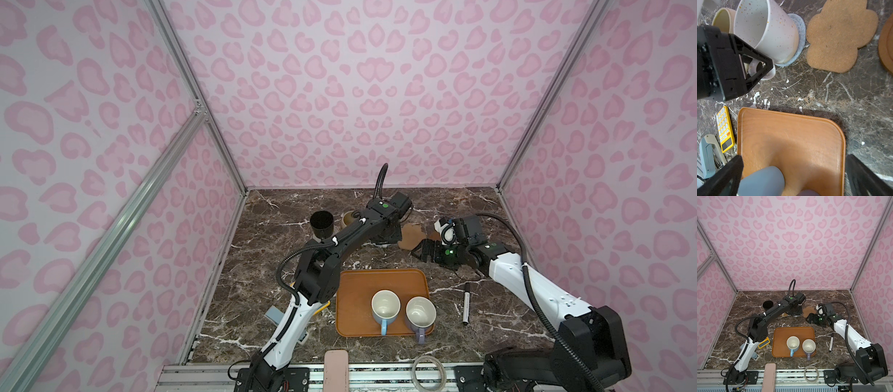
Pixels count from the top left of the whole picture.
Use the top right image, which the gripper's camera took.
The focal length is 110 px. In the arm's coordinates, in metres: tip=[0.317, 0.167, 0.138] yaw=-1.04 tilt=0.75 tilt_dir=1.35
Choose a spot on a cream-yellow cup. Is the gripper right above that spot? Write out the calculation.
Cream-yellow cup: at (724, 18)
Spot straight below the gripper: (831, 129)
Offset right in the picture ≈ -0.217 m
Offset up in the picture ≈ 0.226 m
Picture right, in the arm's axes = (cos(yaw), sin(yaw)) = (cos(-1.04), sin(-1.04)) = (0.506, -0.862)
Picture up, in the arm's axes = (-sin(yaw), cos(yaw)) = (0.862, 0.506)
Move = offset right × picture right + offset up × picture up = -0.217 × (0.506, -0.862) + 0.226 × (0.862, 0.506) = (0.085, 0.301) m
Goal = tip + move = (0.317, 0.167) + (0.085, 0.301) = (0.402, 0.468) m
Distance to move = √(0.085² + 0.301²) = 0.313 m
Lined up (within 0.02 m)? 0.313 ≥ 0.02, so no
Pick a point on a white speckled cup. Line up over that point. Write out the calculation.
White speckled cup: at (768, 32)
Spot straight below the gripper: (831, 129)
Offset right in the picture ≈ -0.060 m
Offset up in the picture ≈ 0.139 m
Picture right, in the arm's axes = (cos(yaw), sin(yaw)) = (cos(-1.04), sin(-1.04)) = (0.506, -0.862)
Picture up, in the arm's axes = (-sin(yaw), cos(yaw)) = (0.862, 0.506)
Move = offset right × picture right + offset up × picture up = -0.060 × (0.506, -0.862) + 0.139 × (0.862, 0.506) = (0.089, 0.122) m
Goal = tip + move = (0.317, 0.167) + (0.089, 0.122) = (0.406, 0.289) m
Distance to move = √(0.089² + 0.122²) = 0.151 m
Lined up before moving (within 0.02 m)? 0.151 ≥ 0.02, so no
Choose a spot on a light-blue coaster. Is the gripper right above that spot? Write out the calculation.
Light-blue coaster: at (802, 36)
Spot straight below the gripper: (831, 129)
Offset right in the picture ≈ -0.055 m
Offset up in the picture ≈ 0.171 m
Picture right, in the arm's axes = (cos(yaw), sin(yaw)) = (cos(-1.04), sin(-1.04)) = (0.506, -0.862)
Picture up, in the arm's axes = (-sin(yaw), cos(yaw)) = (0.862, 0.506)
Move = offset right × picture right + offset up × picture up = -0.055 × (0.506, -0.862) + 0.171 × (0.862, 0.506) = (0.120, 0.134) m
Goal = tip + move = (0.317, 0.167) + (0.120, 0.134) = (0.437, 0.301) m
Distance to move = √(0.120² + 0.134²) = 0.180 m
Lined up (within 0.02 m)? 0.180 ≥ 0.02, so no
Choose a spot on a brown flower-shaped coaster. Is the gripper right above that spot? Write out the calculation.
Brown flower-shaped coaster: at (837, 38)
Spot straight below the gripper: (831, 129)
Offset right in the picture ≈ 0.014 m
Offset up in the picture ≈ 0.147 m
Picture right, in the arm's axes = (cos(yaw), sin(yaw)) = (cos(-1.04), sin(-1.04)) = (0.506, -0.862)
Picture up, in the arm's axes = (-sin(yaw), cos(yaw)) = (0.862, 0.506)
Move = offset right × picture right + offset up × picture up = 0.014 × (0.506, -0.862) + 0.147 × (0.862, 0.506) = (0.134, 0.062) m
Goal = tip + move = (0.317, 0.167) + (0.134, 0.062) = (0.451, 0.229) m
Distance to move = √(0.134² + 0.062²) = 0.148 m
Lined up (within 0.02 m)? 0.148 ≥ 0.02, so no
